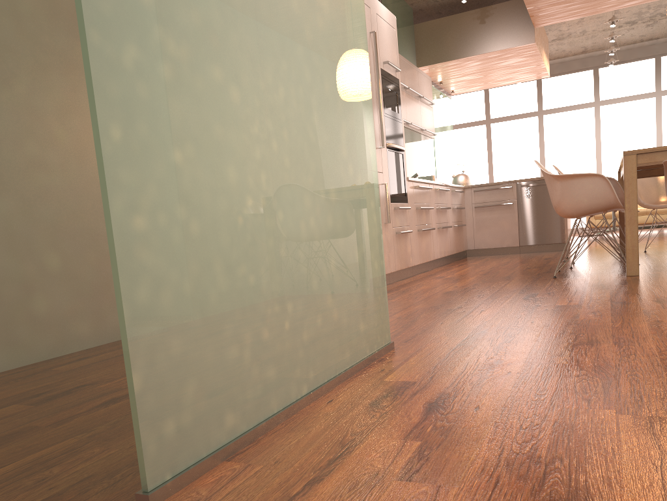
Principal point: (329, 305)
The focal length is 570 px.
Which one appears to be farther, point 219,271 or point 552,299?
point 552,299

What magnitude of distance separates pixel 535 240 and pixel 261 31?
6.18 m

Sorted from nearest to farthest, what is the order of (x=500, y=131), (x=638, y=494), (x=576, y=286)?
(x=638, y=494) < (x=576, y=286) < (x=500, y=131)

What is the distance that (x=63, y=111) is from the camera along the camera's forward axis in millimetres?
2760

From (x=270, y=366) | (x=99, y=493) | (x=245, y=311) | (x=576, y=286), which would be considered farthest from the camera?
(x=576, y=286)

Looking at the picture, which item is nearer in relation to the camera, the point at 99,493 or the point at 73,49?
the point at 99,493

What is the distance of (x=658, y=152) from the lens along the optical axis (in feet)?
11.9

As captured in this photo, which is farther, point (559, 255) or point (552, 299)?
point (559, 255)

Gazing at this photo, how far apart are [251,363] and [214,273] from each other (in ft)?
0.79

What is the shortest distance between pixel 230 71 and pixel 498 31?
23.9 feet

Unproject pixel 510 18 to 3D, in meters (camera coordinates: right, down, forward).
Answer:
(2.33, -3.70, 7.39)

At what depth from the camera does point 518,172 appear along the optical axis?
463 inches

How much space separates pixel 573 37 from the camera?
9.85 m

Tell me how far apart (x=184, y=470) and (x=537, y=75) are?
954 cm

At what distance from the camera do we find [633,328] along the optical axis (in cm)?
217

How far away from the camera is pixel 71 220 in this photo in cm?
278

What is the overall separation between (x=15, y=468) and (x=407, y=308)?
228cm

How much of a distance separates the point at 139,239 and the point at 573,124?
1188cm

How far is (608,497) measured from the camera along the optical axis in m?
0.92

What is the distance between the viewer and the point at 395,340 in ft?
7.75

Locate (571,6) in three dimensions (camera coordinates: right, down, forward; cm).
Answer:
(280, -346, 665)

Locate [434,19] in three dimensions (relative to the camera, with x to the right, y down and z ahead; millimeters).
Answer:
(1425, -3882, 7800)

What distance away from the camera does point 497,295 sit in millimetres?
3462
